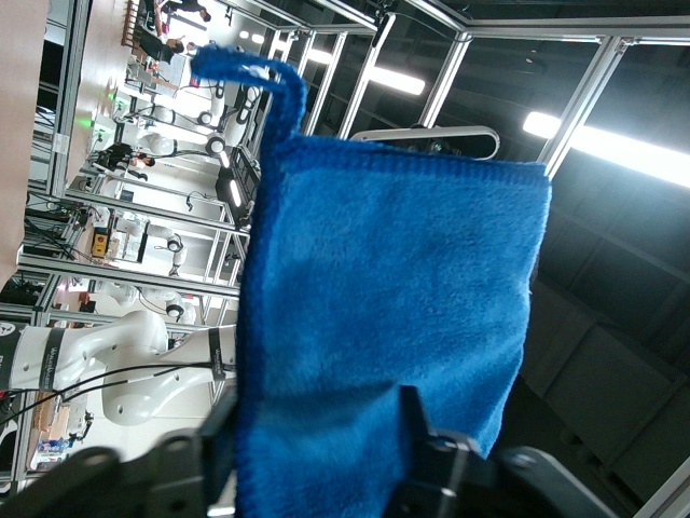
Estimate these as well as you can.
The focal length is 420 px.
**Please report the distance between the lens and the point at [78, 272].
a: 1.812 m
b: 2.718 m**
a

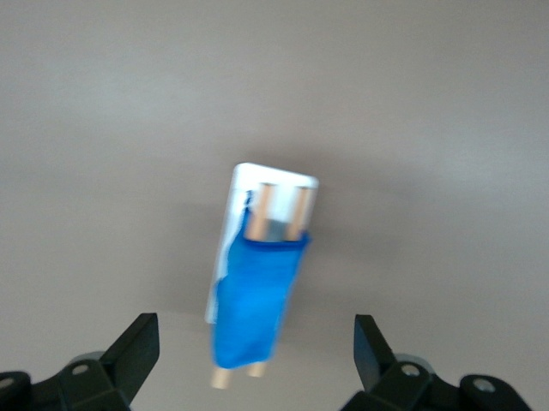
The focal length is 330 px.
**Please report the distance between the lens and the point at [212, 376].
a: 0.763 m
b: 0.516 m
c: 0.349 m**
b

